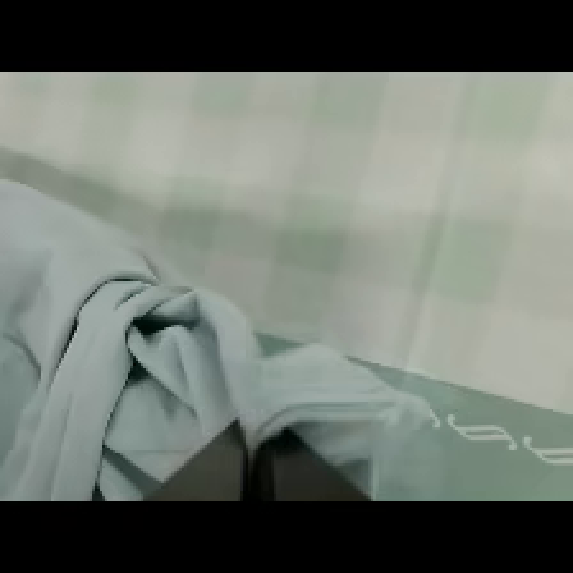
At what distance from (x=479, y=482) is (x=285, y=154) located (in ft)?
0.662

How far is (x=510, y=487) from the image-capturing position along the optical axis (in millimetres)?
272

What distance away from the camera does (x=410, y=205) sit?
30.5cm

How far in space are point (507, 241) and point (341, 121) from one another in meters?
0.111

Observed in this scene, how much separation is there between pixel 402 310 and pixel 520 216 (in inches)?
2.80

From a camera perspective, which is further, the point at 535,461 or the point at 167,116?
the point at 167,116

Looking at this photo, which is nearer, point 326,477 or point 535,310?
point 326,477

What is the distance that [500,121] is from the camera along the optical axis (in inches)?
11.42

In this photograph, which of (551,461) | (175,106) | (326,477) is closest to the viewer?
(326,477)

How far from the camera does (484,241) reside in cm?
28.9

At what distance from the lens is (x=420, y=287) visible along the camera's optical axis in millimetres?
300

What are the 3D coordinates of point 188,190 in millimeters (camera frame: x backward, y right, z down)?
(-361, -37, -79)

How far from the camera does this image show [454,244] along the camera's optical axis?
29.5 cm

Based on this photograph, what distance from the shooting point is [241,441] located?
0.550ft

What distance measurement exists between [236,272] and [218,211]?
0.040m

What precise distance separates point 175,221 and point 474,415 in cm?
20.4

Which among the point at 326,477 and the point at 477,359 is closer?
the point at 326,477

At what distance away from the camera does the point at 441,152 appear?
0.301m

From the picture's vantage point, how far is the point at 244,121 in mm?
349

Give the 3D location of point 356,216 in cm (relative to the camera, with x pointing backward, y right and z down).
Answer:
(-31.6, 5.8, -5.5)

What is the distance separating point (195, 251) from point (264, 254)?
45 millimetres

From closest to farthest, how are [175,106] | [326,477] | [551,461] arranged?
1. [326,477]
2. [551,461]
3. [175,106]

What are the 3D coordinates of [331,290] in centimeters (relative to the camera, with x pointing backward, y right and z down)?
(-31.9, 4.5, -1.5)
